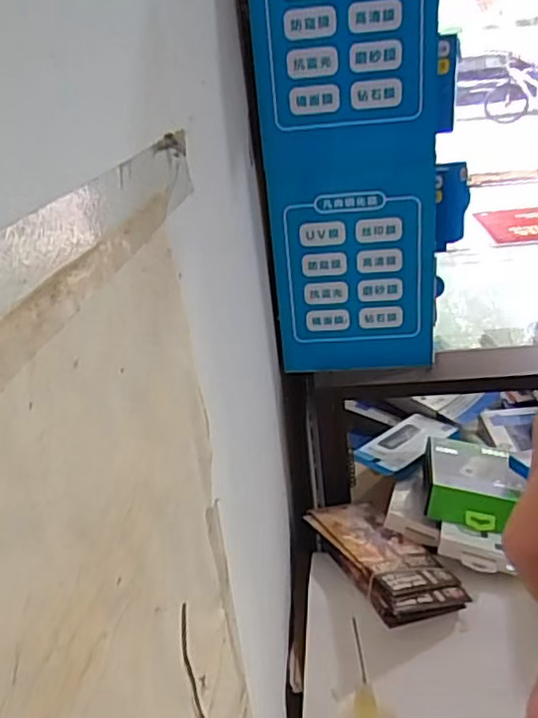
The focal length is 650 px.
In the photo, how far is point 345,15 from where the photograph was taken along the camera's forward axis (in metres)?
0.764

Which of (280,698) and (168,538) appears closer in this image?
(168,538)

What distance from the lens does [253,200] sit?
81.0 cm

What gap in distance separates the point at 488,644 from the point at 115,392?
0.737 m

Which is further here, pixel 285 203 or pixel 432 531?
pixel 432 531

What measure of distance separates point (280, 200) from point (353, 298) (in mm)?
172

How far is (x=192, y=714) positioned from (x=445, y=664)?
1.876ft

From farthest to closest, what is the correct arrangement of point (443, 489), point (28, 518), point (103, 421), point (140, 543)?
point (443, 489)
point (140, 543)
point (103, 421)
point (28, 518)

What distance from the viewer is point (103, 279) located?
289 mm

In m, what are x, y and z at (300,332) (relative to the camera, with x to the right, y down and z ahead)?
(0.045, -0.039, 0.936)

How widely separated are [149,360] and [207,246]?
470mm

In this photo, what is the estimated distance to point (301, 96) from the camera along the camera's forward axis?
790mm

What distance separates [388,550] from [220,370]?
0.336 meters

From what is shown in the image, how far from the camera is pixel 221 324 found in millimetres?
869

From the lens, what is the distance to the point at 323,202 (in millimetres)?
851

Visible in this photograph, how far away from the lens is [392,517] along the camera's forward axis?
952 millimetres

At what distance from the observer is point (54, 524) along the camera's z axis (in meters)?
0.231

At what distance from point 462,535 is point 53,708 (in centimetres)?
76.0

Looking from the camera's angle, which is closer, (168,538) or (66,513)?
(66,513)

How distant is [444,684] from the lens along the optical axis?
83.1cm

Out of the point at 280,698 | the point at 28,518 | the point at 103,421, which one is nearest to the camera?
the point at 28,518

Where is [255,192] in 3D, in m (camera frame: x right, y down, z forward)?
(-0.017, -0.210, 0.812)

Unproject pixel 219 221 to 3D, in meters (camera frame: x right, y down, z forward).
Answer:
(-0.060, -0.166, 0.777)
